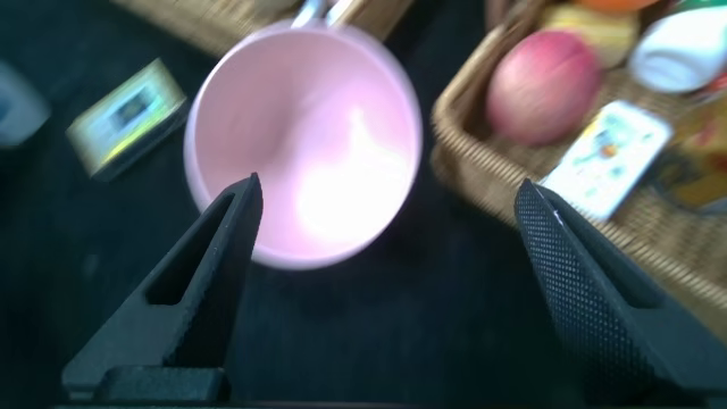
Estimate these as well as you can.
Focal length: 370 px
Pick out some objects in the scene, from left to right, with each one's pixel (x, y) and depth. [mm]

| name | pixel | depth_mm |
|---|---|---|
| pink cup | [327, 120] | 255 |
| white card | [602, 166] | 229 |
| white bottle | [682, 52] | 243 |
| wicker basket | [686, 253] | 244 |

